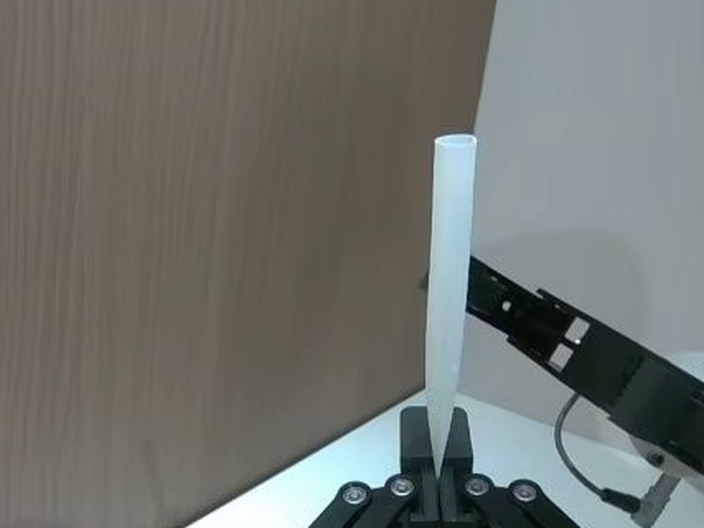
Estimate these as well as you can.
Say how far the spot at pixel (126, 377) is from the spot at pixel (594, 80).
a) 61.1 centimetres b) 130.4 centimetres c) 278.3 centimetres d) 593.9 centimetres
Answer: a
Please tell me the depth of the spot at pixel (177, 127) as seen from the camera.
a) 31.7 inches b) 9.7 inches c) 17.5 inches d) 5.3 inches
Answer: c
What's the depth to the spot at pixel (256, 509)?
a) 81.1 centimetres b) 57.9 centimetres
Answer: b
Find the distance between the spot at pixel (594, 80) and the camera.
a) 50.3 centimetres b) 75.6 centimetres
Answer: b
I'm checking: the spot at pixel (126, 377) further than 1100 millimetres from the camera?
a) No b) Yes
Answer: a
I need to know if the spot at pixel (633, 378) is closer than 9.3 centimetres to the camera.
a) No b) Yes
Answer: a
